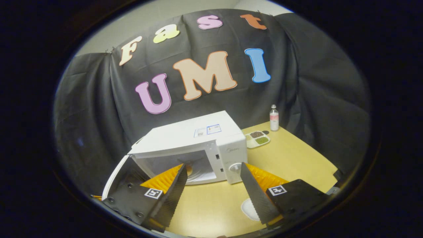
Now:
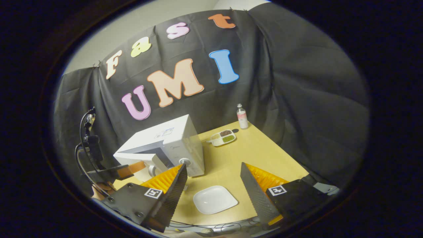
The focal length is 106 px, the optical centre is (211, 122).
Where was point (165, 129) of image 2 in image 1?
[205, 126]
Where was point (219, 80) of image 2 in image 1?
[253, 78]
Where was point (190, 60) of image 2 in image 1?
[225, 53]
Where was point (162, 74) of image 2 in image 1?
[192, 63]
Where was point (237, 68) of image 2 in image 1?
[269, 69]
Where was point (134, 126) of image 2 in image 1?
[145, 120]
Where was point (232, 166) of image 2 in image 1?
[274, 168]
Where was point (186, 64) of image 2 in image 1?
[220, 56]
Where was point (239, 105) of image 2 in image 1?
[273, 106]
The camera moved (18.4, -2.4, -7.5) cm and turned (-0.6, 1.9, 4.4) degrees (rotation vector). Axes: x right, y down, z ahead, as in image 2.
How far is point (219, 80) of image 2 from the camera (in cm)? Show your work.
Same point in image 1: (253, 78)
Lens distortion: too large to triangulate
Estimated depth ≈ 72.7 cm
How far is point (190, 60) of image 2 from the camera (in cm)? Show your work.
Same point in image 1: (225, 53)
Lens distortion: too large to triangulate
Estimated depth ≈ 63.7 cm
